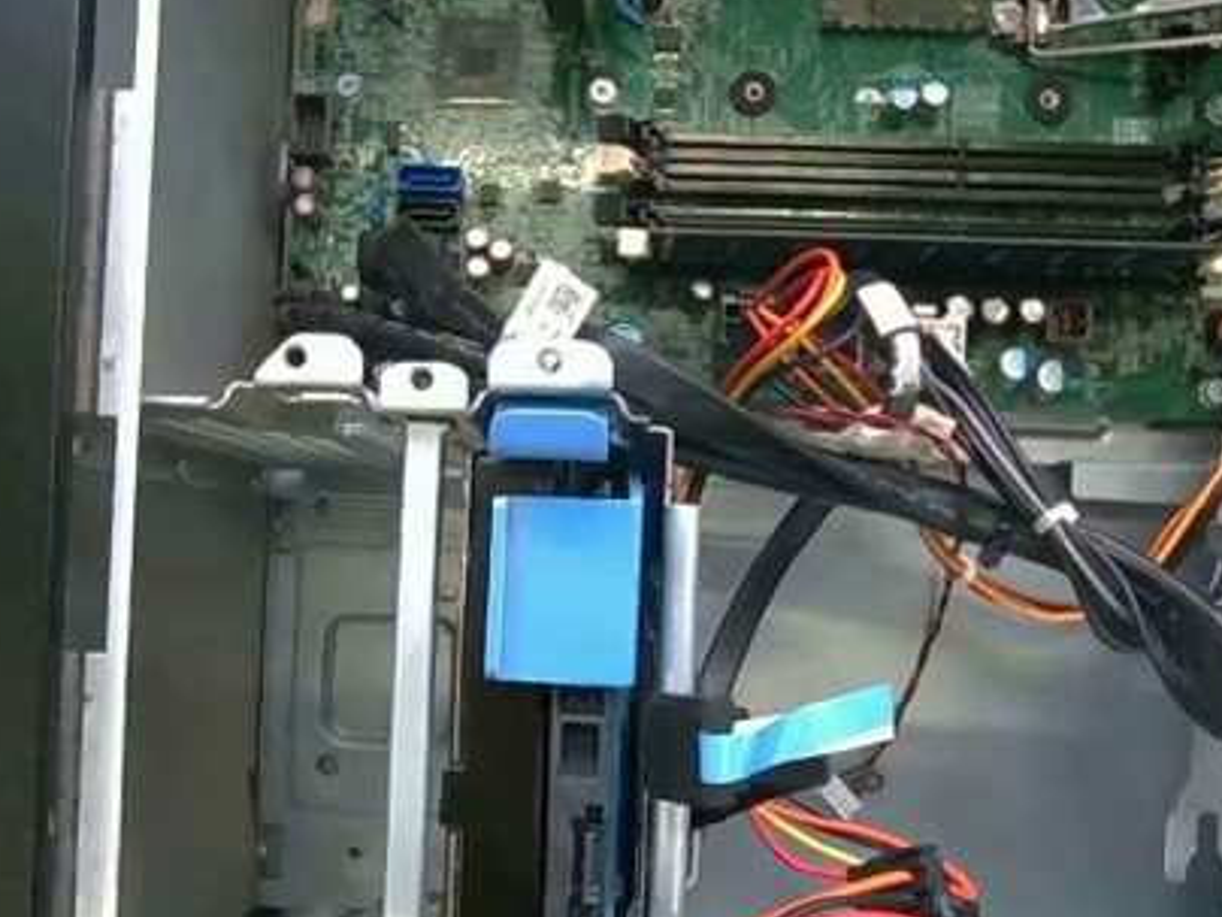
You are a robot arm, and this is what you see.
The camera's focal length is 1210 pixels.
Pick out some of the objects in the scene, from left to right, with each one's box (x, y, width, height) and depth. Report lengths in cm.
black cable bundle: [281, 224, 741, 318]; 25.8 cm
blue plastic latch: [484, 496, 157, 194]; 16.9 cm
blue plastic latch: [487, 403, 124, 60]; 16.5 cm
black cable bundle: [696, 499, 136, 203]; 28.0 cm
blue plastic latch: [699, 684, 196, 103]; 16.4 cm
orange wire: [723, 248, 121, 148]; 25.3 cm

